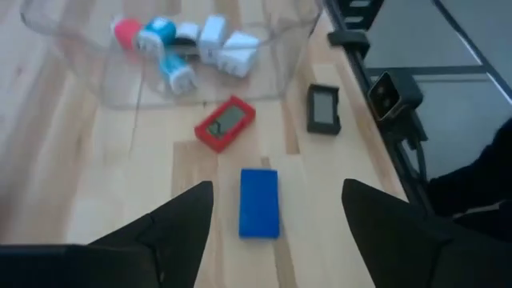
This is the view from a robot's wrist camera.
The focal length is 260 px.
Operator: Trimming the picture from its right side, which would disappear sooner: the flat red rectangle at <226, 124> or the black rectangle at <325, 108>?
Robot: the black rectangle
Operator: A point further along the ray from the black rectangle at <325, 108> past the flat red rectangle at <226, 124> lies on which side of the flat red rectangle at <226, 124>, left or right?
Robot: left
